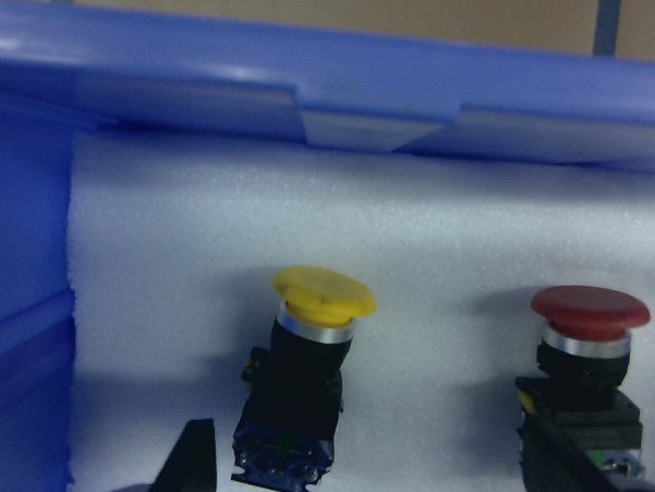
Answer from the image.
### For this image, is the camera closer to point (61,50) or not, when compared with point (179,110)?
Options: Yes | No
Yes

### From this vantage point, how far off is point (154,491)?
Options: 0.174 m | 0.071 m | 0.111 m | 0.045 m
0.111 m

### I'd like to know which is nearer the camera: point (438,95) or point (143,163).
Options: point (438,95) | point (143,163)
point (438,95)

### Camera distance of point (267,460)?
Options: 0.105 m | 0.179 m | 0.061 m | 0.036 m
0.179 m

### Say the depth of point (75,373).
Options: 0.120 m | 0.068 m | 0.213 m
0.213 m

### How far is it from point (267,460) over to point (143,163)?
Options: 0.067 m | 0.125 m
0.125 m

